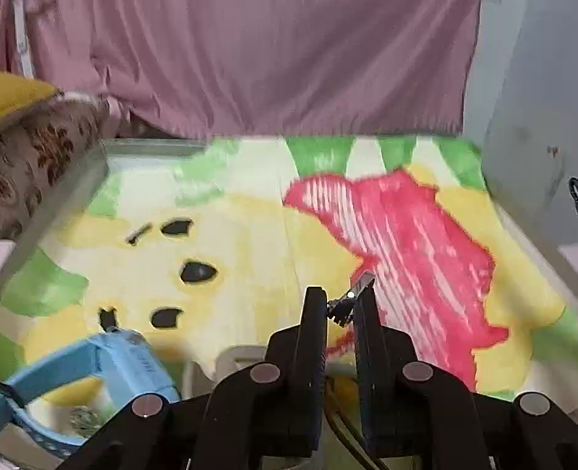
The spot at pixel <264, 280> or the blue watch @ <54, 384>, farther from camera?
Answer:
spot at pixel <264, 280>
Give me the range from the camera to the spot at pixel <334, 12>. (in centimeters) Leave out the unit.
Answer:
100
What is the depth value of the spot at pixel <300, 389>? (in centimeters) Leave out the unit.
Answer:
8
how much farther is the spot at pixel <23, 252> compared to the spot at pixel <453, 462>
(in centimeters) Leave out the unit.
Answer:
13
